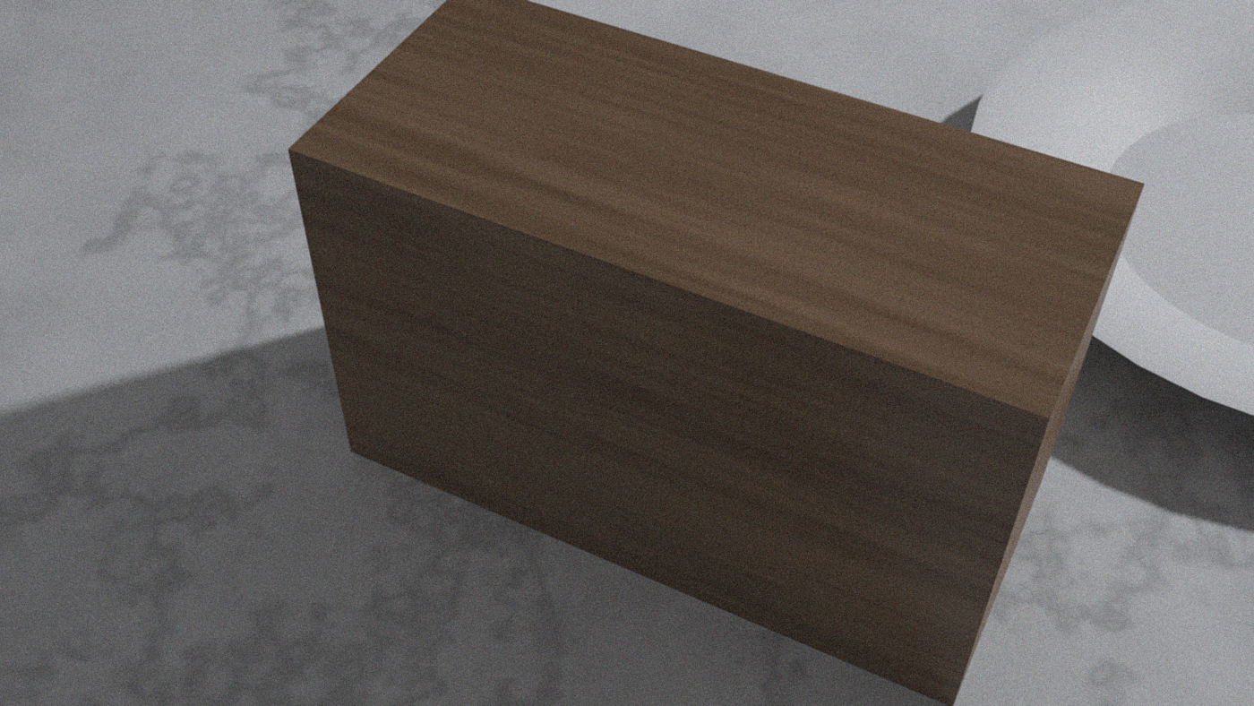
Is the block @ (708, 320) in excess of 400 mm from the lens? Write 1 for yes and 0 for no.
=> 0
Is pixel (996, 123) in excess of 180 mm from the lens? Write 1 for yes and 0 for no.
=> 1
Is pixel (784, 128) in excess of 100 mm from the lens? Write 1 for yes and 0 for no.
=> 1
